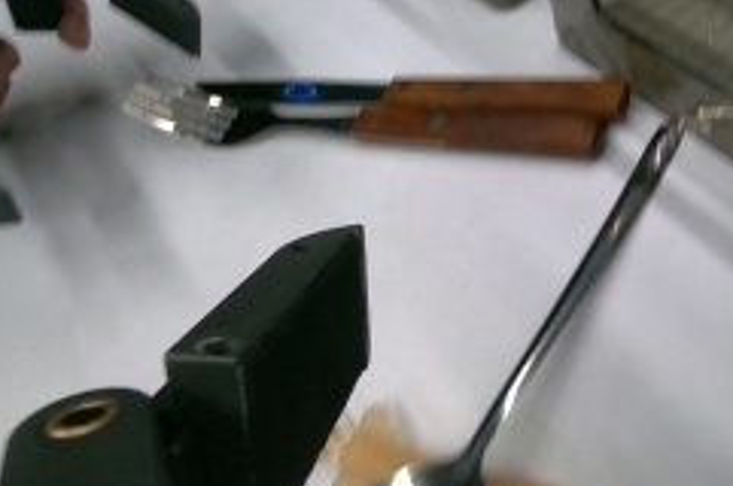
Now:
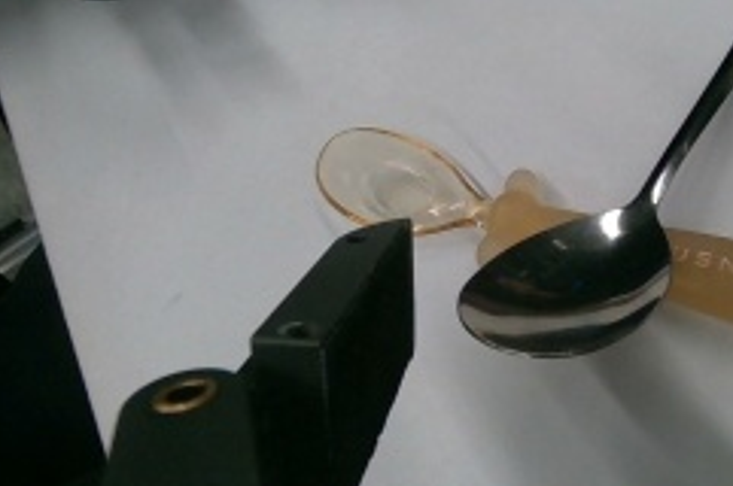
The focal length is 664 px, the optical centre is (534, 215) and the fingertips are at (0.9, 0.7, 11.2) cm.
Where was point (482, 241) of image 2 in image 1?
[337, 476]
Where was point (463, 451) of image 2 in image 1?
out of view
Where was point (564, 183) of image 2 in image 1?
[418, 411]
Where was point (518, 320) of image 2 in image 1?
out of view
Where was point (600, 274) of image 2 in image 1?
out of view
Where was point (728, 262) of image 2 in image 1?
out of view
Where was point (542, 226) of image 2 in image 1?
[382, 475]
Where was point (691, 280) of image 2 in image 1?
out of view
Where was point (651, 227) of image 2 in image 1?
out of view
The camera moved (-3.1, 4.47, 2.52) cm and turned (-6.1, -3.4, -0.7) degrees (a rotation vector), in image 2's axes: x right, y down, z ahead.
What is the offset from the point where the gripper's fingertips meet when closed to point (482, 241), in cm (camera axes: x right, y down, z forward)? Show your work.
Match in image 1: (337, 476)
Lens distortion: small
Without the rotation = (337, 476) rotated by (6.1, 3.4, 0.7) degrees = (383, 392)
Disparity in y = 392 − 241 = 151 px
Pixels from centre = 392 − 215 = 177 px
Depth = (focal length × move down − pixels from centre × move ahead) / disparity = (664 × 4.47 − 177 × 2.52) / 151 = (2968.08 − 446.04) / 151 = 2522.04 / 151 = 16.7 cm
Right of the camera = (x − centre x) × depth / focal length = (482 − 534) × 16.7 / 664 = -1.3 cm
Down from the camera = (y − centre y) × depth / focal length = (241 − 215) × 16.7 / 664 = 0.7 cm
From the fingertips = (right, down, depth) − fingertips = (-1.3, 0.7, 16.7) − (0.9, 0.7, 11.2) = (-2.2, 0.0, 5.5) cm
Would closing now pinch that exact spot? no
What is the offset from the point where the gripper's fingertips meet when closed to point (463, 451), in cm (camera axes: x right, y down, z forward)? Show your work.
Match in image 1: out of view, so can't triangulate
Estimated depth ≈ 14.7 cm
Right of the camera = (x − centre x) × depth / focal length = (463 − 534) × 14.7 / 664 = -1.6 cm
Down from the camera = (y − centre y) × depth / focal length = (451 − 215) × 14.7 / 664 = 5.2 cm
From the fingertips = (right, down, depth) − fingertips = (-1.6, 5.2, 14.7) − (0.9, 0.7, 11.2) = (-2.5, 4.5, 3.5) cm
Would closing now pinch that exact spot? no
